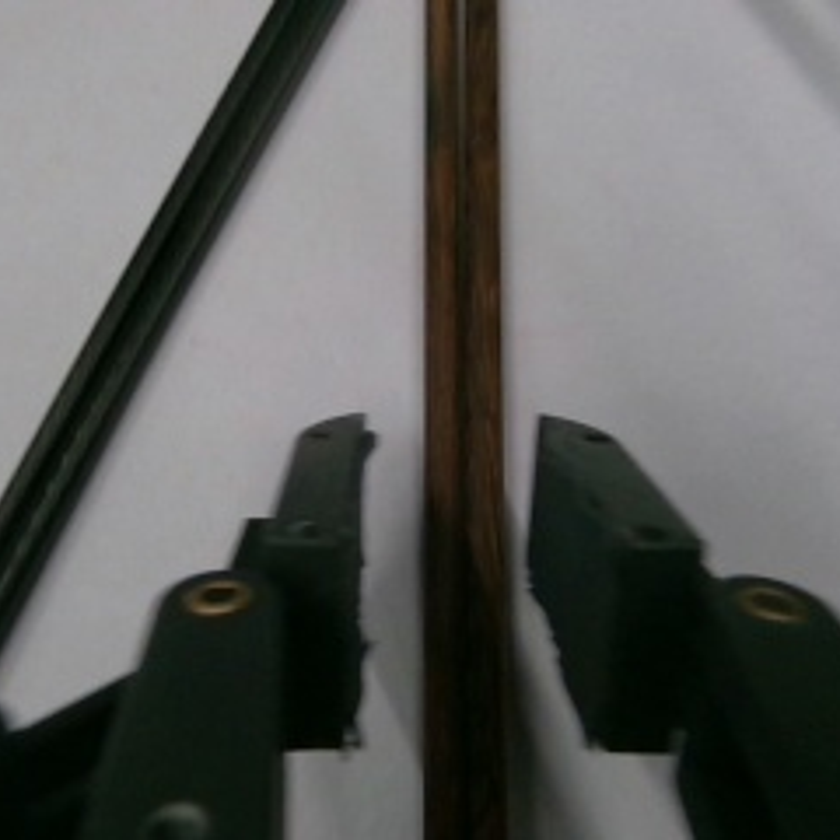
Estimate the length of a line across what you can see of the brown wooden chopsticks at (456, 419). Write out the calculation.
True span ≈ 1.1 cm
Edge pixels: (425, 419), (502, 419)
Span in pixels = 502 - 425 = 77 px
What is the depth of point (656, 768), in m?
0.097
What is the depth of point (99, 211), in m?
0.144
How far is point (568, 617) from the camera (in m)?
0.079
